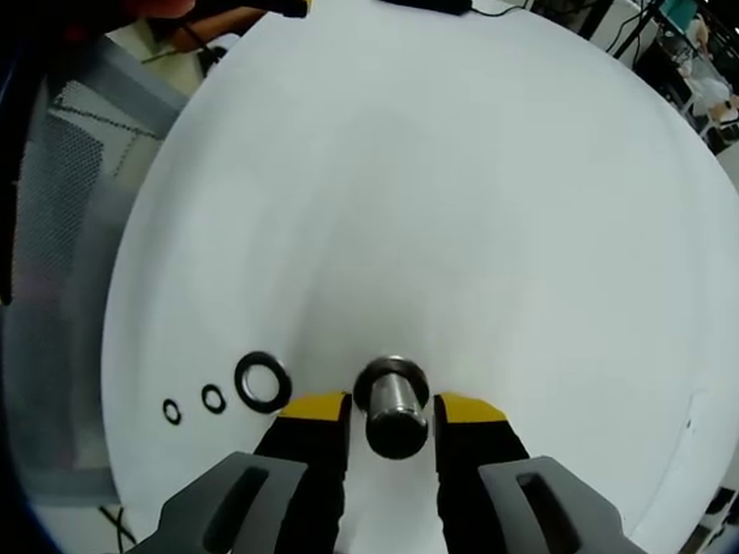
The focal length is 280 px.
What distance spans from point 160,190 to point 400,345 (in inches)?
8.17

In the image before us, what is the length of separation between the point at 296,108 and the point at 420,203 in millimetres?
114

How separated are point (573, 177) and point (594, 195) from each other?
0.02 meters

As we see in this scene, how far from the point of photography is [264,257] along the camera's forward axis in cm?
15.0

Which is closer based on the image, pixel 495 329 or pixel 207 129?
pixel 495 329

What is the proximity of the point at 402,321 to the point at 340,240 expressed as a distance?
0.05 meters

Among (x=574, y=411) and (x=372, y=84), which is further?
(x=372, y=84)

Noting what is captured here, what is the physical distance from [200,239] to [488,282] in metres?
0.18

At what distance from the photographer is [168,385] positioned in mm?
140

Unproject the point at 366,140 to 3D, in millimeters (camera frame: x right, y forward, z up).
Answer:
(-2, 159, 85)

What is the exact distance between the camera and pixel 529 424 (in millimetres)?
128

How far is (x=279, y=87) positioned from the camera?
17.2 centimetres

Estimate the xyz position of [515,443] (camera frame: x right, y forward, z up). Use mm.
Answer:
(43, 64, -50)

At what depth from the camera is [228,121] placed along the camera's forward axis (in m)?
0.17

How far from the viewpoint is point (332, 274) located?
147 millimetres

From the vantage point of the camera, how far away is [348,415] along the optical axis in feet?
0.31

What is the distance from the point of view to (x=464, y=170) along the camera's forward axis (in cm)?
15.3

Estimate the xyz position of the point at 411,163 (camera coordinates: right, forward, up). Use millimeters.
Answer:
(25, 155, 68)

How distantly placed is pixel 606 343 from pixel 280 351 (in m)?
0.21

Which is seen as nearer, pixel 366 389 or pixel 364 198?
pixel 366 389

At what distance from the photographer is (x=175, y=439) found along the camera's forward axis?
133 millimetres
